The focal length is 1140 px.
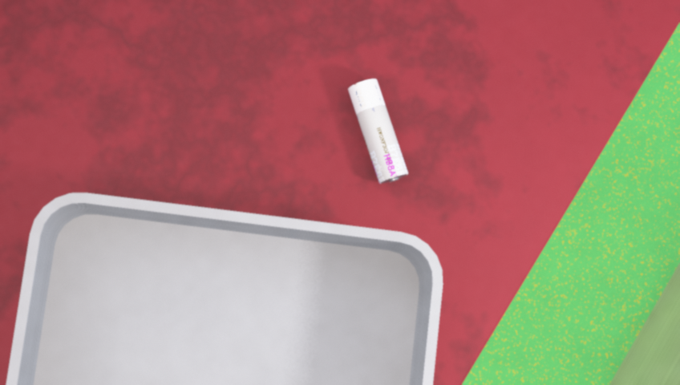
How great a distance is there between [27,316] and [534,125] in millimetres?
369

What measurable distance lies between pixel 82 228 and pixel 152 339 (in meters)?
0.089

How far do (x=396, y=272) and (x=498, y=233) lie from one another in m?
0.078

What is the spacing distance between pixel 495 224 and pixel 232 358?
20.4 centimetres

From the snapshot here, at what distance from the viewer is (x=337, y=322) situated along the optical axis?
774 mm

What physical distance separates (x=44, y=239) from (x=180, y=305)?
102 millimetres

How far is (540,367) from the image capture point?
4.921ft

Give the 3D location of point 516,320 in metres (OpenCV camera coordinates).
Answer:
(0.234, 0.169, 1.506)

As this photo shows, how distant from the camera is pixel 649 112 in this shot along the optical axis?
156.4 cm

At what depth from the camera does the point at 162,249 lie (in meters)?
0.772

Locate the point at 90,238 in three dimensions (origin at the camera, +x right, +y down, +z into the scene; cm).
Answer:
(-16.9, 3.1, 76.9)

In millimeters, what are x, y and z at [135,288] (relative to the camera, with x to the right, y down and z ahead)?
(-137, 64, 766)

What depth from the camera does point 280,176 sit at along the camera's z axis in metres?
0.789

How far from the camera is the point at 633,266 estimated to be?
1.530 metres

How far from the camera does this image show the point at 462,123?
2.642ft

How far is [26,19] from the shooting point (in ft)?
2.591

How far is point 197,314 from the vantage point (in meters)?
0.767

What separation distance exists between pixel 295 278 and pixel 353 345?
0.060 metres
